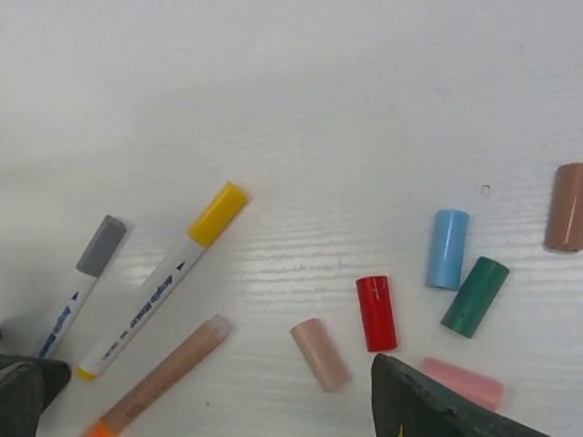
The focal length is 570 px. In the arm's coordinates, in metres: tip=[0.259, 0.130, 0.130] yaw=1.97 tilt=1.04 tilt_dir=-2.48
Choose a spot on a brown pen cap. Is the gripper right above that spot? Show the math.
Brown pen cap: pixel (573, 190)
Spot straight below the gripper: (311, 367)
Offset right in the picture ≈ 0.099 m
Offset up in the picture ≈ 0.062 m
Picture right, in the arm's axes = (cos(yaw), sin(yaw)) = (cos(1.97), sin(1.97)) = (-0.389, 0.921)
Picture up, in the arm's axes = (-sin(yaw), cos(yaw)) = (-0.921, -0.389)
Move = offset right · picture right + offset up · picture up = 0.099 · (-0.389, 0.921) + 0.062 · (-0.921, -0.389) = (-0.096, 0.067) m
Target = tip + move = (0.259, 0.130) + (-0.096, 0.067) = (0.163, 0.197) m
Length of the move = √((-0.096)² + 0.067²) = 0.117 m
Lined up (within 0.02 m)? 0.117 ≥ 0.02, so no
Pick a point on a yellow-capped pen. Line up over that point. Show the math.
Yellow-capped pen: pixel (232, 200)
Spot straight below the gripper: (311, 367)
Offset right in the picture ≈ -0.033 m
Offset up in the picture ≈ 0.075 m
Picture right, in the arm's axes = (cos(yaw), sin(yaw)) = (cos(1.97), sin(1.97)) = (-0.389, 0.921)
Picture up, in the arm's axes = (-sin(yaw), cos(yaw)) = (-0.921, -0.389)
Move = offset right · picture right + offset up · picture up = -0.033 · (-0.389, 0.921) + 0.075 · (-0.921, -0.389) = (-0.056, -0.060) m
Target = tip + move = (0.259, 0.130) + (-0.056, -0.060) = (0.203, 0.070) m
Length of the move = √((-0.056)² + (-0.060)²) = 0.082 m
Lined up before moving (within 0.02 m)? 0.082 ≥ 0.02, so no
